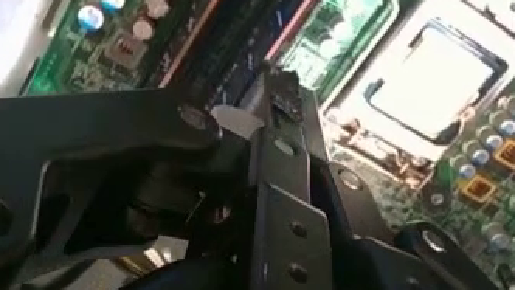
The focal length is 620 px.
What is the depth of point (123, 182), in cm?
10.3
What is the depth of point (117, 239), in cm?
10.3
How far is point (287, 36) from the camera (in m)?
0.179
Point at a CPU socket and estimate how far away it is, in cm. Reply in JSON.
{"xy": [427, 82], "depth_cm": 21.3}
